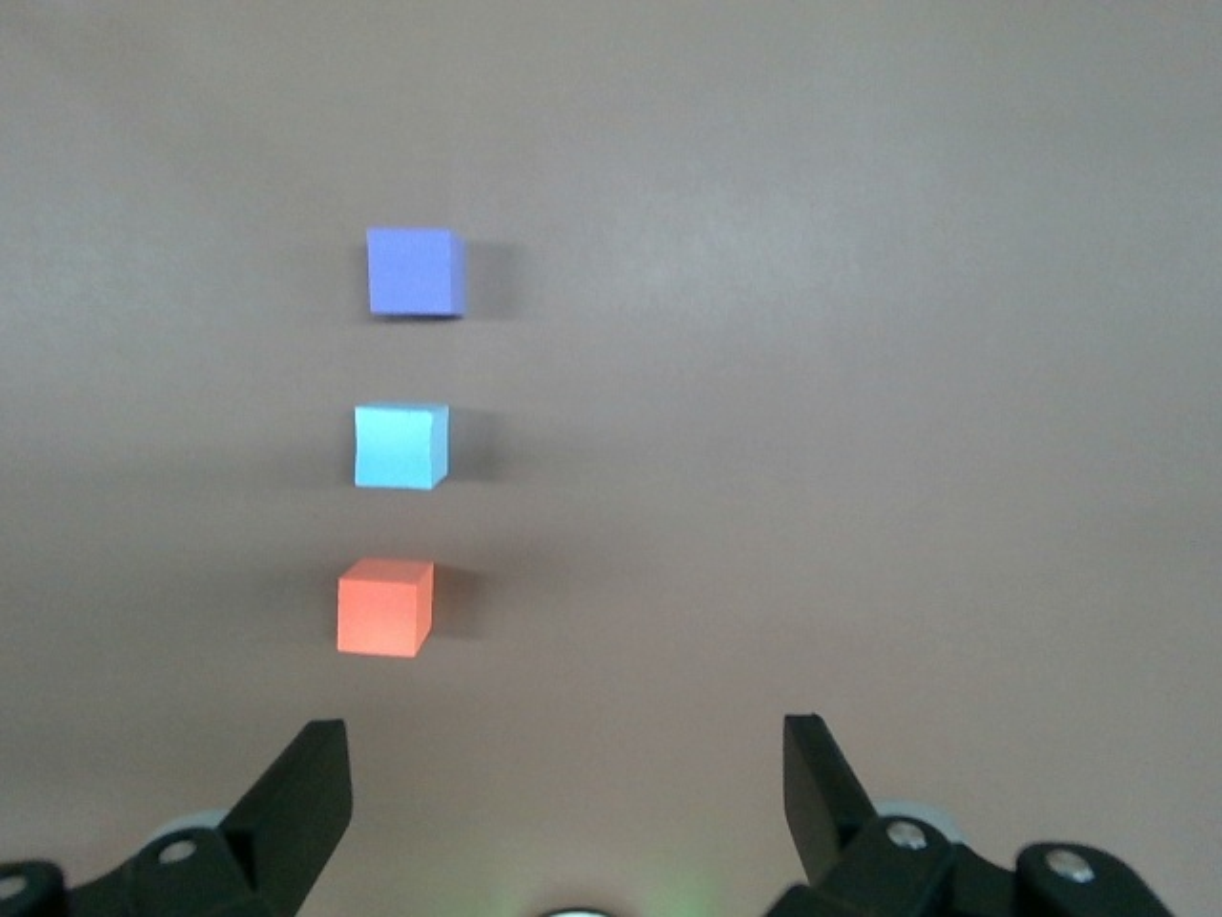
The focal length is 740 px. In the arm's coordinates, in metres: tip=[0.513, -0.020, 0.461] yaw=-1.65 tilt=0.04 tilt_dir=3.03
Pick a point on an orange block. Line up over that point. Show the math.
Orange block: pixel (384, 593)
Going straight down, the gripper lands at: (598, 449)
Gap right in the picture ≈ -0.166 m
Gap up in the picture ≈ -0.102 m
Picture right, in the arm's axes = (cos(yaw), sin(yaw)) = (cos(-1.65), sin(-1.65)) = (-0.079, -0.997)
Picture up, in the arm's axes = (-sin(yaw), cos(yaw)) = (0.997, -0.079)
Move = gap right × picture right + gap up × picture up = -0.166 × (-0.079, -0.997) + (-0.102) × (0.997, -0.079) = (-0.089, 0.174) m
Target = tip + move = (0.513, -0.020) + (-0.089, 0.174) = (0.424, 0.154) m
Distance to move = √((-0.089)² + 0.174²) = 0.195 m
Lined up before moving (within 0.02 m)? 0.195 ≥ 0.02, so no
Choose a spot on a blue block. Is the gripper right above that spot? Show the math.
Blue block: pixel (401, 438)
Going straight down, the gripper lands at: (598, 449)
Gap right in the picture ≈ -0.145 m
Gap up in the picture ≈ 0.019 m
Picture right, in the arm's axes = (cos(yaw), sin(yaw)) = (cos(-1.65), sin(-1.65)) = (-0.079, -0.997)
Picture up, in the arm's axes = (-sin(yaw), cos(yaw)) = (0.997, -0.079)
Move = gap right × picture right + gap up × picture up = -0.145 × (-0.079, -0.997) + 0.019 × (0.997, -0.079) = (0.030, 0.143) m
Target = tip + move = (0.513, -0.020) + (0.030, 0.143) = (0.543, 0.123) m
Distance to move = √(0.030² + 0.143²) = 0.146 m
Lined up (within 0.02 m)? 0.146 ≥ 0.02, so no
